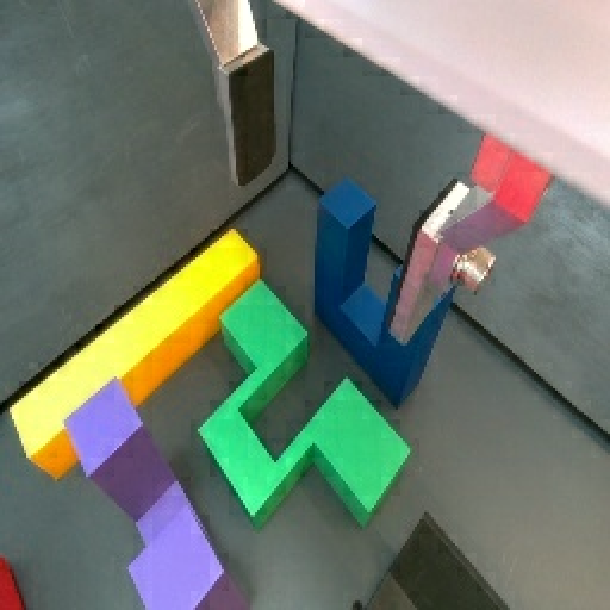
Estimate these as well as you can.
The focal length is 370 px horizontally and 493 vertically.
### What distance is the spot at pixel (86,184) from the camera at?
12.7 in

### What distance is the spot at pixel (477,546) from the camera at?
10.0 in

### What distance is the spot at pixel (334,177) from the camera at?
15.6 in

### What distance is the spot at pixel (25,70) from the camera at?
11.7 in

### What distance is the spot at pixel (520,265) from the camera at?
11.8 in

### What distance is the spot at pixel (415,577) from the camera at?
9.0 in

